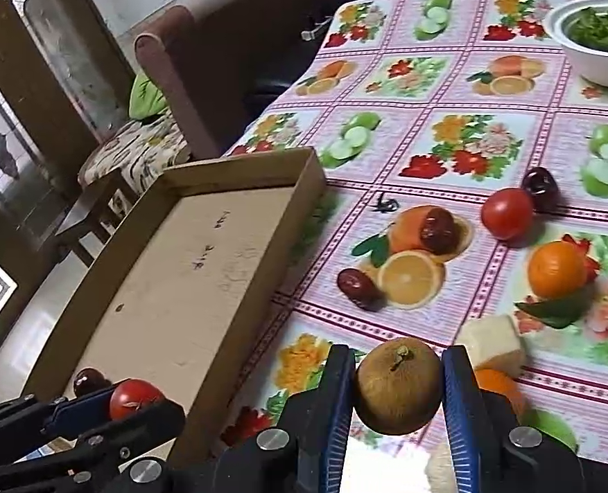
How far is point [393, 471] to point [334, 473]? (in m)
0.132 m or so.

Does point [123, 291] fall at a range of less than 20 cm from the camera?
no

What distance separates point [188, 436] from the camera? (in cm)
Point [188, 436] sits about 21.7 cm away.

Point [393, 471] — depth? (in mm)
Approximately 186 mm.

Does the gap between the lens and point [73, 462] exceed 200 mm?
no

